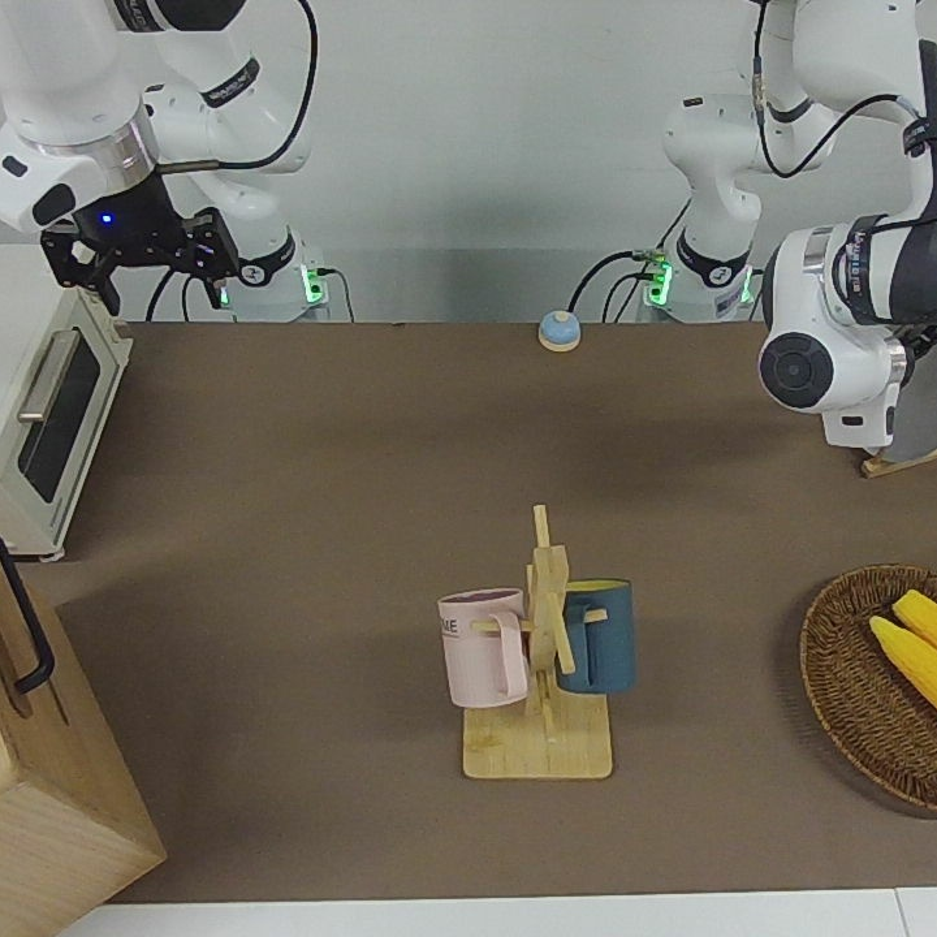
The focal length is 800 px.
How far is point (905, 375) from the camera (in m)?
0.864
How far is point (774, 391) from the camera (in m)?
0.757
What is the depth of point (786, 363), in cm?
73.8
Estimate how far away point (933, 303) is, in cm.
68.7
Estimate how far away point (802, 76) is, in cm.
79.1
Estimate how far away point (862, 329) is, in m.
0.798
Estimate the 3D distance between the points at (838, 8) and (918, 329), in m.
0.344
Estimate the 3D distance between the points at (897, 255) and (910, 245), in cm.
1.3
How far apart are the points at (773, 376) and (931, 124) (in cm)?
25.4
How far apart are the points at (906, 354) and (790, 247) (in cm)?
20.4
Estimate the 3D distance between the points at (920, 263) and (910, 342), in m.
0.231
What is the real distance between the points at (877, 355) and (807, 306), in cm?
10.9
